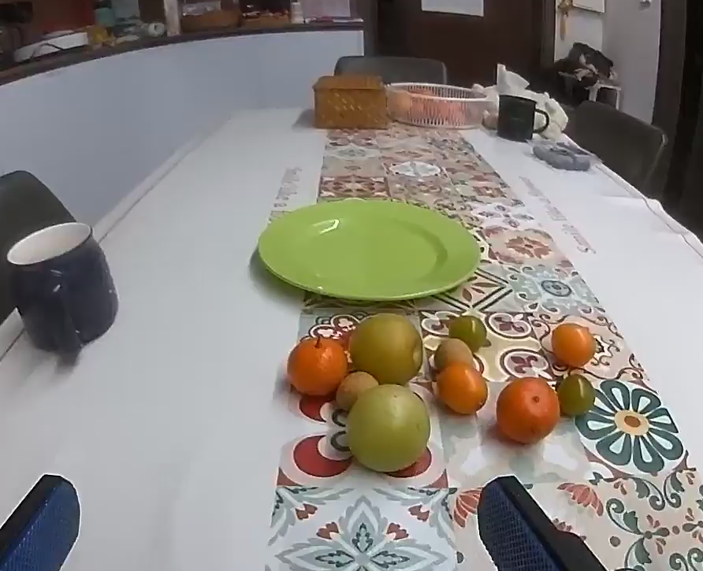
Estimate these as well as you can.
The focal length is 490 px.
Q1. Depth comparison between point (325, 199) and point (96, 558): which is farther?
A1. It would be point (325, 199).

Q2. Ranking point (264, 85) and point (567, 153) by distance from the camera, which comes out farther?
A2. That would be point (264, 85).

Q3. what depth is point (433, 432) at
Round it.
A3. 0.30 metres.

Q4. Estimate the distance that separates point (96, 558) and point (387, 556). Round it.
A4. 0.16 metres or so.

